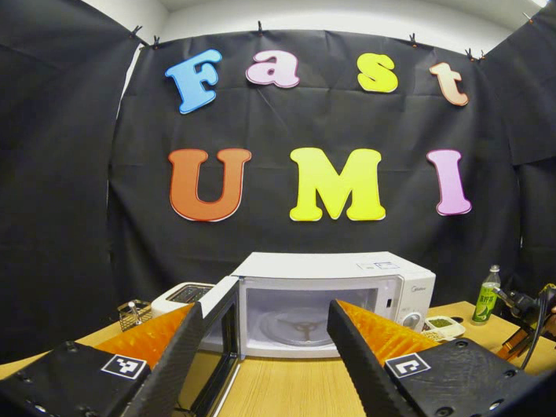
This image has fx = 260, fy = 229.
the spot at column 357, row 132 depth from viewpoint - 84.1 cm
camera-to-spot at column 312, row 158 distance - 84.2 cm
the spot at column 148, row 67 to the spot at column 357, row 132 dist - 95.4 cm
